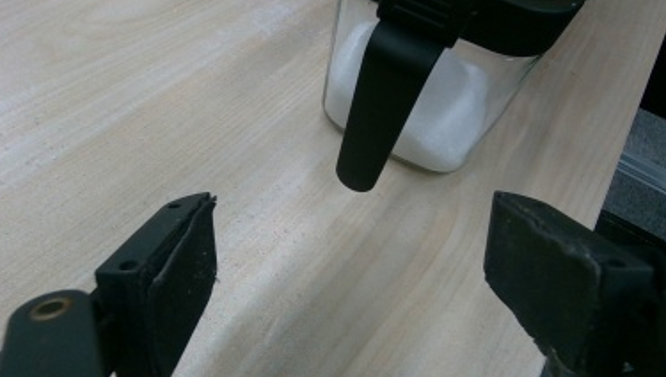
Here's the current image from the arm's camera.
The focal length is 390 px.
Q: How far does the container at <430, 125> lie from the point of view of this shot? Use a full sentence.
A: From the viewpoint of this photo, the container at <430, 125> is 15.4 centimetres away.
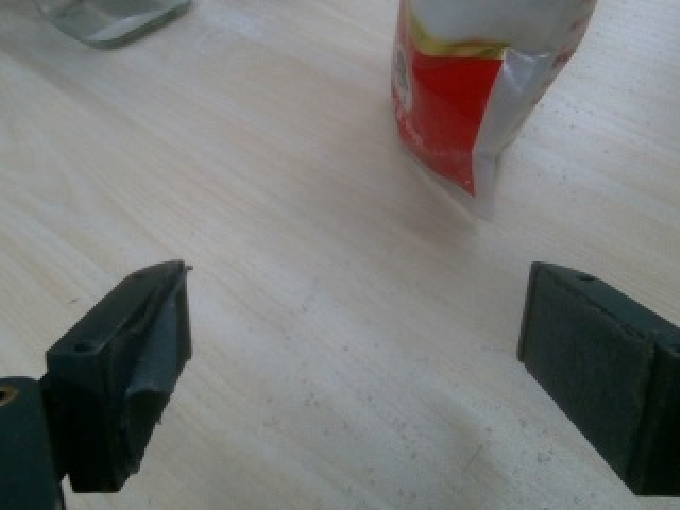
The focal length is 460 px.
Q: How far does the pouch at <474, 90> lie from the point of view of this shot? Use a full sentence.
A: From the viewpoint of this photo, the pouch at <474, 90> is 12.8 centimetres away.
